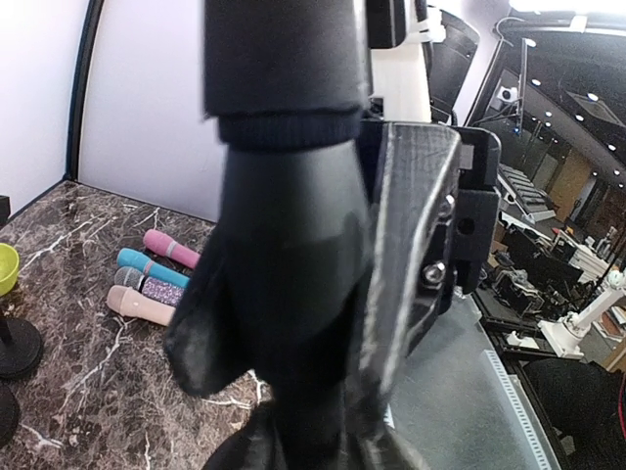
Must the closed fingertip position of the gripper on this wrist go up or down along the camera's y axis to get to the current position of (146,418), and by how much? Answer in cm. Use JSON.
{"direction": "down", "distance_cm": 18.4}

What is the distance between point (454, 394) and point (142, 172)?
36.44 inches

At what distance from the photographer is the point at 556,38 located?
0.465 metres

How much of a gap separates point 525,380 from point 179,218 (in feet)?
3.166

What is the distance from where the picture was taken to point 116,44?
26.02 inches

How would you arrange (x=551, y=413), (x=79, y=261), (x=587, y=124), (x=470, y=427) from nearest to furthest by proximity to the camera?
(x=470, y=427) < (x=79, y=261) < (x=551, y=413) < (x=587, y=124)

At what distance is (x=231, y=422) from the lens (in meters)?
0.406

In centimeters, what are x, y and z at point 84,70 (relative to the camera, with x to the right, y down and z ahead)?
(-57.3, -43.2, 66.8)

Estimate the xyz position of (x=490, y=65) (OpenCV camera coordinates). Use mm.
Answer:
(467, -431, 681)

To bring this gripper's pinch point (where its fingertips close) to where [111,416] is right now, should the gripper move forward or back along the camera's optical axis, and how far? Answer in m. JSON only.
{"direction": "forward", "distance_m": 0.250}

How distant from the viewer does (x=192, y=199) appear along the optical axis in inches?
34.59

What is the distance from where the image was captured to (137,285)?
0.508m

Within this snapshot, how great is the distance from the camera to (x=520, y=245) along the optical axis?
3.119 m

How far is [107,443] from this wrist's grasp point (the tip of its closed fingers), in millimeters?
384

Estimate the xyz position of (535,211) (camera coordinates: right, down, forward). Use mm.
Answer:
(565, -63, 688)

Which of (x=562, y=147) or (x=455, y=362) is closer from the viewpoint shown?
(x=455, y=362)

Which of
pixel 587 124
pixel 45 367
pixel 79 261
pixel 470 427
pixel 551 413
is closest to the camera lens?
pixel 45 367

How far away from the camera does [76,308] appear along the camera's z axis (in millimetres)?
456

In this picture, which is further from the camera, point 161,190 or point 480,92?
point 161,190

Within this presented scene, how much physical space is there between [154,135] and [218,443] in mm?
730

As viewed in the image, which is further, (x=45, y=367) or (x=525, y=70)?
(x=525, y=70)

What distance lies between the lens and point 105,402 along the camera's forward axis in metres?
0.353

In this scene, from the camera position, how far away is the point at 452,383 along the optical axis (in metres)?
0.600

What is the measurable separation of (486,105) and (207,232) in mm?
771

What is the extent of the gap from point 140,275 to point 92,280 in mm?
105

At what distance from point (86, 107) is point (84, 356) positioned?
2.240 feet

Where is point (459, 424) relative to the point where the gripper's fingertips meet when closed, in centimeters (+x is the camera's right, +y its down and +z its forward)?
(28.1, 29.0, 41.3)
